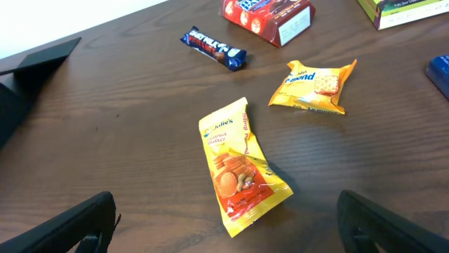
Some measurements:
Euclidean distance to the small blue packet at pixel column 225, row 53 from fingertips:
10.1 inches
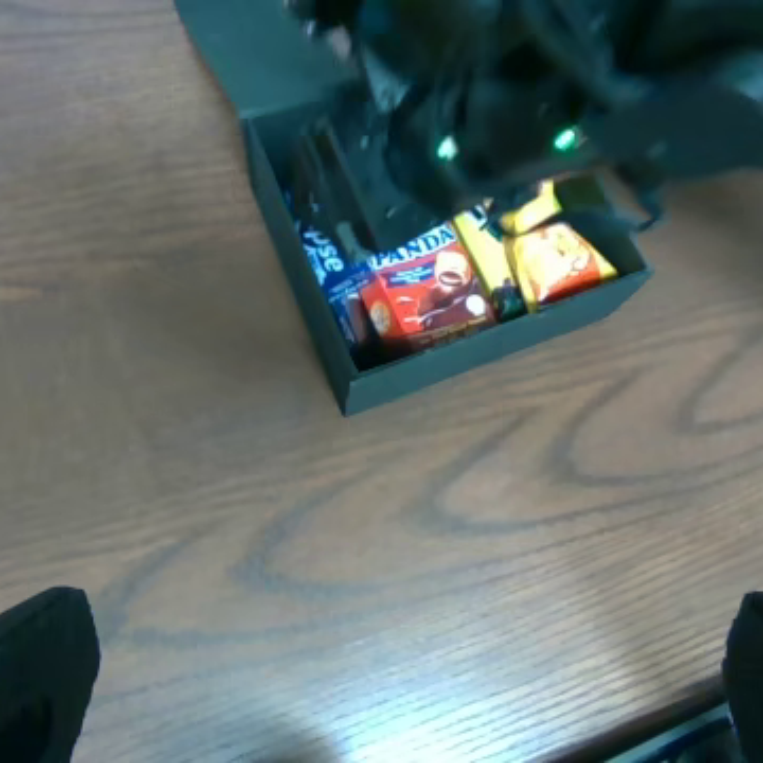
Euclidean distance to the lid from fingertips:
16.9 inches
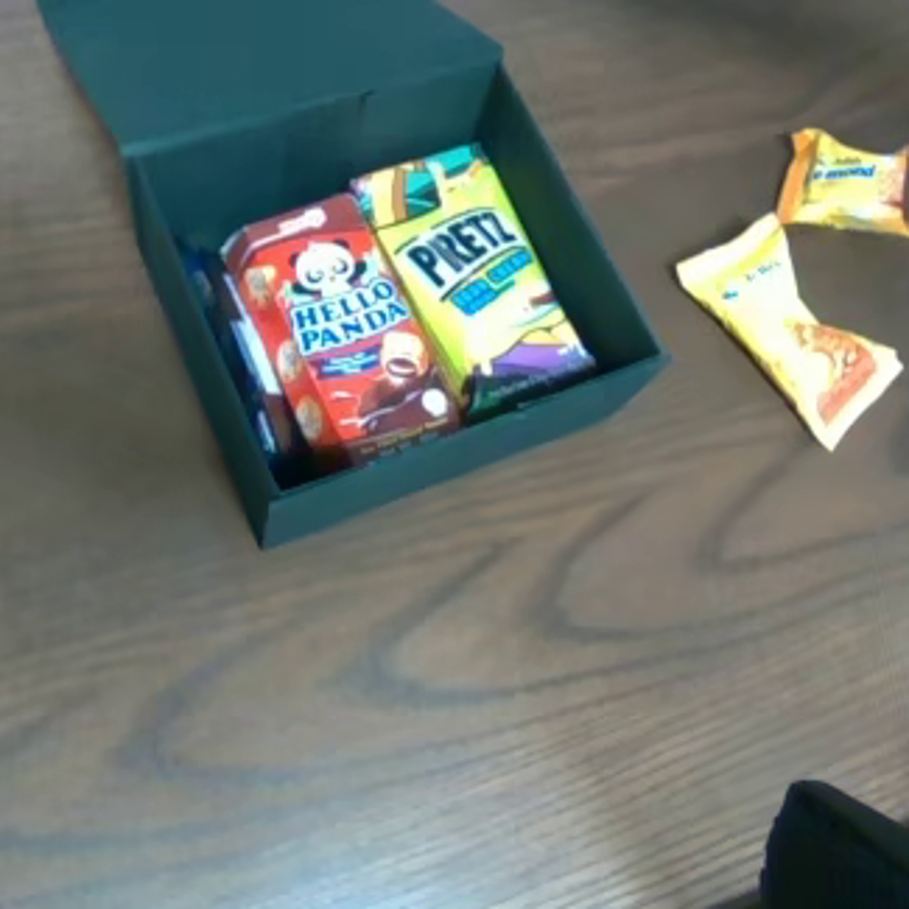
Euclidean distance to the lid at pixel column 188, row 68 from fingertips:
17.4 inches
